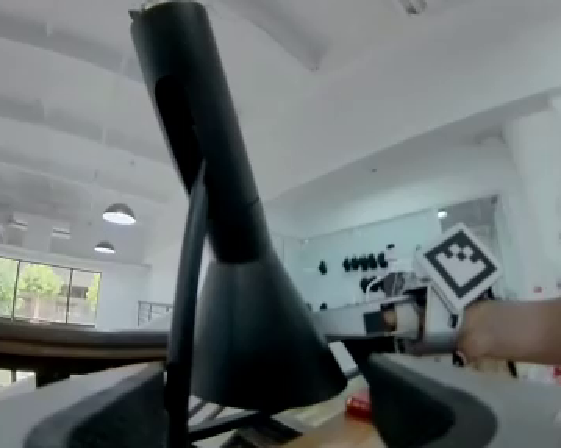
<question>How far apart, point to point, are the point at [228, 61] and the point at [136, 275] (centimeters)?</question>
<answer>roughly 580.1 cm</answer>
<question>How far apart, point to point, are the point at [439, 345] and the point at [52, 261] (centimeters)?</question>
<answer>roughly 720.8 cm</answer>
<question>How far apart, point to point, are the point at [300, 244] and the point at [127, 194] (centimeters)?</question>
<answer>roughly 378.1 cm</answer>
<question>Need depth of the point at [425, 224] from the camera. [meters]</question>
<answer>roughly 3.117 m</answer>
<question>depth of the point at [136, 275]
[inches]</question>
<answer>roughly 226.8 in</answer>
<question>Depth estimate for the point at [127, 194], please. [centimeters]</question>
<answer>roughly 439.6 cm</answer>
